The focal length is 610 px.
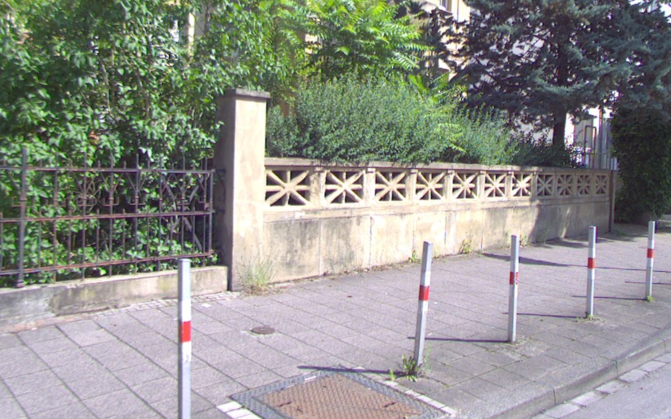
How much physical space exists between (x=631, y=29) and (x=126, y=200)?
10.3 meters

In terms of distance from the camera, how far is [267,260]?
6749 millimetres

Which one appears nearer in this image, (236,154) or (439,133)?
(236,154)

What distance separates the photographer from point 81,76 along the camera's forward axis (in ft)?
17.7

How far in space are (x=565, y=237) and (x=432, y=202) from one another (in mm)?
4359

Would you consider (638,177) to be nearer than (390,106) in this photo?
No

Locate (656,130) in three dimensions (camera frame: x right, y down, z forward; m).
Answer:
(8.11, -1.92, 15.48)

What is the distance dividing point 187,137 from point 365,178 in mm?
2572

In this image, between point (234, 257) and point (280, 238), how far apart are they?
660 millimetres

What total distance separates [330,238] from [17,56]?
3880 mm

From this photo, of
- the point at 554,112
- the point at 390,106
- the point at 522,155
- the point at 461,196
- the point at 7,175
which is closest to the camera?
the point at 7,175

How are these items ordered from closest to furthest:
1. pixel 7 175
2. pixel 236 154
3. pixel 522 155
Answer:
pixel 7 175 < pixel 236 154 < pixel 522 155

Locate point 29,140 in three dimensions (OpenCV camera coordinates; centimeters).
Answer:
(-281, -61, 555)

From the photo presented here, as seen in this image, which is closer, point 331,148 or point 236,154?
point 236,154

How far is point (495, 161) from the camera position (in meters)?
10.2

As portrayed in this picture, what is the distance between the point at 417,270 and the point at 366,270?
0.70 m

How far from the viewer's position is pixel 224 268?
6389 mm

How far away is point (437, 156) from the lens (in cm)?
1000

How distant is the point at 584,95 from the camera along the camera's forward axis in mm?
11312

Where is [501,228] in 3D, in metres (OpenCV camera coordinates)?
(2.81, 0.30, 10.44)

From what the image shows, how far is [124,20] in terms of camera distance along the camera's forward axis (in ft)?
18.5

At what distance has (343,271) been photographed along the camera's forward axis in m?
7.60

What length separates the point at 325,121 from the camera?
7.38 m
